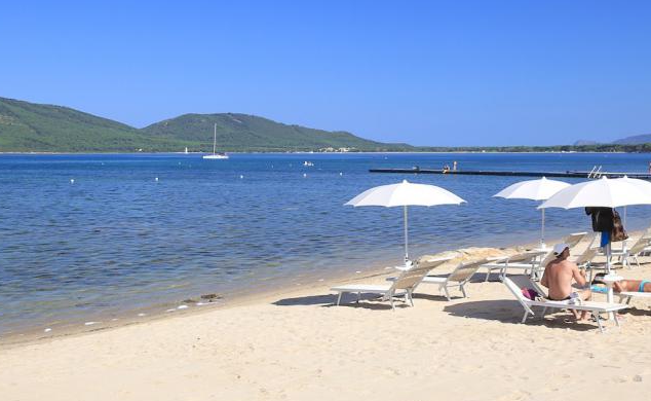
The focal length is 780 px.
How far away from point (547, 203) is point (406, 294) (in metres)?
2.86

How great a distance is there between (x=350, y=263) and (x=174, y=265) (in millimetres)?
4171

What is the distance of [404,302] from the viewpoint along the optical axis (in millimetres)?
12002

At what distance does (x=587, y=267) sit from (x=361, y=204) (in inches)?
210

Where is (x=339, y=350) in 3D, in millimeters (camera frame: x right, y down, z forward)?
(167, 1731, 9094)

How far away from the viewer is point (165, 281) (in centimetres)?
1654

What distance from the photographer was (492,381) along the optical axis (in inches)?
290

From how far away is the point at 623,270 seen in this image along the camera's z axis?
15.1 metres

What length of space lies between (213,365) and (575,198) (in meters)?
6.49

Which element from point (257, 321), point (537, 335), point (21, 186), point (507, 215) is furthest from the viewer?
point (21, 186)

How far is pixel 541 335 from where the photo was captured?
31.0 feet

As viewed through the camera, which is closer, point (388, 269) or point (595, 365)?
point (595, 365)

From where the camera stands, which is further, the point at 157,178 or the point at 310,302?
the point at 157,178

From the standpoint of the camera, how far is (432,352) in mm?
8767

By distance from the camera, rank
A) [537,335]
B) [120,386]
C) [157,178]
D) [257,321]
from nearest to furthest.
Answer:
[120,386], [537,335], [257,321], [157,178]

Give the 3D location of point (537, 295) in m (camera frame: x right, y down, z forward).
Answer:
(2.80, 1.25, 10.22)

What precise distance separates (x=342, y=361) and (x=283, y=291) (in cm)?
643

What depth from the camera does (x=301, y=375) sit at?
7.92 meters

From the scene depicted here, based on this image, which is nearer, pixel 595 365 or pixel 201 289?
pixel 595 365

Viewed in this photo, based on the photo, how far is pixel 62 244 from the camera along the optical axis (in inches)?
894

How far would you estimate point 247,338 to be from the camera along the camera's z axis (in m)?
9.99

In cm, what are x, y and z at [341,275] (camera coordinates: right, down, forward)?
(36, 162, 1699)

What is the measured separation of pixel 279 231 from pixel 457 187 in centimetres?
3424
